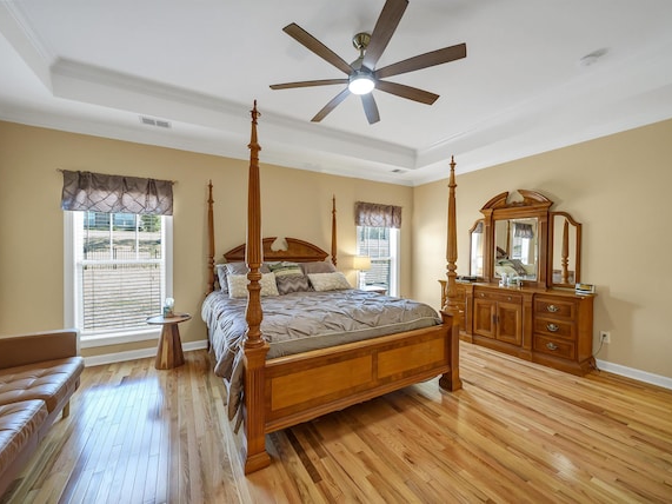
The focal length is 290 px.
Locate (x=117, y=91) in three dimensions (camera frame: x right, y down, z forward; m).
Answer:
(-2.07, -1.51, 2.64)

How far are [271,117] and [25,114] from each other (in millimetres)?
2411

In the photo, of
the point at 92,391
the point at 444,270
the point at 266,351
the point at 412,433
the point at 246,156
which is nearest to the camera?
the point at 266,351

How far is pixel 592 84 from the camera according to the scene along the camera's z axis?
266 cm

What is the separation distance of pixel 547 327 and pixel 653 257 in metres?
1.16

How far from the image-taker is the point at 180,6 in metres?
1.84

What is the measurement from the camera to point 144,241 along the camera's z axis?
11.2 feet

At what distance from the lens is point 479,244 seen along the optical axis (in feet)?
14.6

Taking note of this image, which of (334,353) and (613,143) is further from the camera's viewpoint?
(613,143)

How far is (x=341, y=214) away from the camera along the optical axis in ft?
15.8

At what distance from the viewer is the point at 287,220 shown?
4.28m

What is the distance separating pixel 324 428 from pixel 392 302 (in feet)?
4.16

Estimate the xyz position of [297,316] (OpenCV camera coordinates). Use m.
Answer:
(-0.31, 0.51, 2.25)

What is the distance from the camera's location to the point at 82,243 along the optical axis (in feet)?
10.2

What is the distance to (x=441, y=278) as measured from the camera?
16.4ft

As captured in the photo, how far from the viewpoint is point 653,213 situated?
2.96 meters

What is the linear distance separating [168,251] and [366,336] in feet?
8.77

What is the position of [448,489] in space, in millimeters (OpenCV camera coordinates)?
(621, 1317, 1625)

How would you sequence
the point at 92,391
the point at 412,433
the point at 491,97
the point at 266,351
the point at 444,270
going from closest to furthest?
the point at 266,351
the point at 412,433
the point at 92,391
the point at 491,97
the point at 444,270

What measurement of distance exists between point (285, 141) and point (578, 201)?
11.5ft

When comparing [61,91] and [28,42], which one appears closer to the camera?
[28,42]

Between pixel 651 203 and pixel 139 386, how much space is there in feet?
17.3

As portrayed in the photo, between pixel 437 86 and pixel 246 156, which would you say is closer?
pixel 437 86
